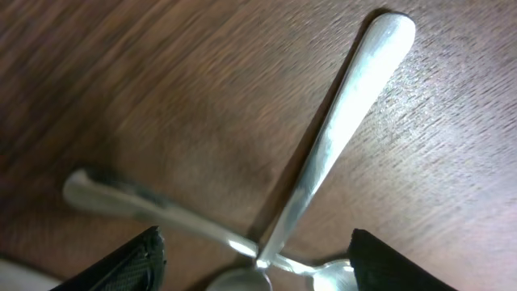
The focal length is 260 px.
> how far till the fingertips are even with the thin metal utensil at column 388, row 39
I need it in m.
~0.028 m.
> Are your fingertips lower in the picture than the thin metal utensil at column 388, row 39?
Yes.
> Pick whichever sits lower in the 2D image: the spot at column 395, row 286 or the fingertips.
The spot at column 395, row 286.
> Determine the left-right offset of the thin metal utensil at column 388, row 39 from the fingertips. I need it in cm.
Right by 4.7 cm.
